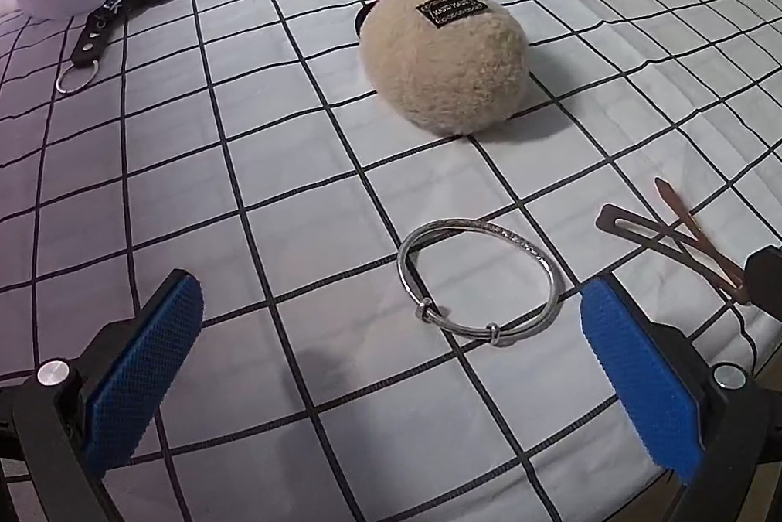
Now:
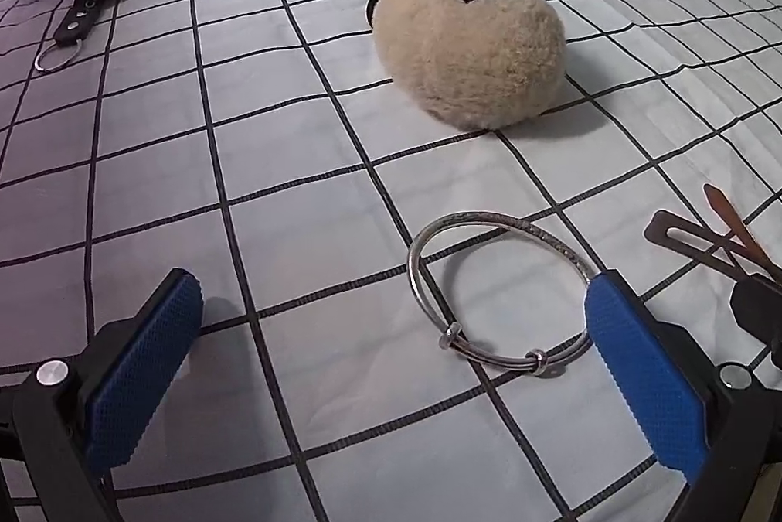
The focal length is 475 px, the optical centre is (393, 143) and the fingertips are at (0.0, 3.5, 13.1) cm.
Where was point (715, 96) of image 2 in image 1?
[677, 90]
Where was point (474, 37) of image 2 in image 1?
[444, 60]
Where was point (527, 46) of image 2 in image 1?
[491, 66]
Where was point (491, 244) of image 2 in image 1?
[462, 235]
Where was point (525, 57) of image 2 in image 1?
[488, 75]
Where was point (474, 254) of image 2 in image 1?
[448, 243]
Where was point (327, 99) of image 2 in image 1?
[323, 112]
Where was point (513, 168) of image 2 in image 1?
[482, 170]
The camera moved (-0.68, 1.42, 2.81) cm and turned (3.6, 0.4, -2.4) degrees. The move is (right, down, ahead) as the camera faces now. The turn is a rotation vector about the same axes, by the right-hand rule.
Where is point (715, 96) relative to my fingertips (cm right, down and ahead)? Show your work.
Same point in image 1: (677, 90)
Lens distortion: too large to triangulate
Depth by eye ≈ 18.5 cm
Right of the camera ≈ 15.1 cm
Down from the camera ≈ -2.2 cm
Offset = (right, down, depth) - fingertips = (15.1, -2.2, 18.5) - (0.0, 3.5, 13.1) = (15.1, -5.7, 5.4) cm
Between the fingers? no
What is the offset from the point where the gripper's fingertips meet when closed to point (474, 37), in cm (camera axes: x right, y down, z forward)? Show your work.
Same point in image 1: (444, 60)
Lens distortion: small
With the camera's turn undone = (444, 60) rotated by (-3.6, -0.4, 2.4) degrees = (443, 93)
Disparity in y = 93 - 37 = 56 px
Pixels from centre = 93 - 143 = -50 px
Depth = (focal length * move down - pixels from centre * move ahead) / disparity = (475 * 1.42 - (-50) * 2.81) / 56 = (674.5 - (-140.5)) / 56 = 815 / 56 = 14.6 cm
Right of the camera = (x - centre x) * depth / focal length = (474 - 393) * 14.6 / 475 = 2.5 cm
Down from the camera = (y - centre y) * depth / focal length = (37 - 143) * 14.6 / 475 = -3.3 cm
Offset = (right, down, depth) - fingertips = (2.5, -3.3, 14.6) - (0.0, 3.5, 13.1) = (2.5, -6.8, 1.5) cm
Between the fingers? no
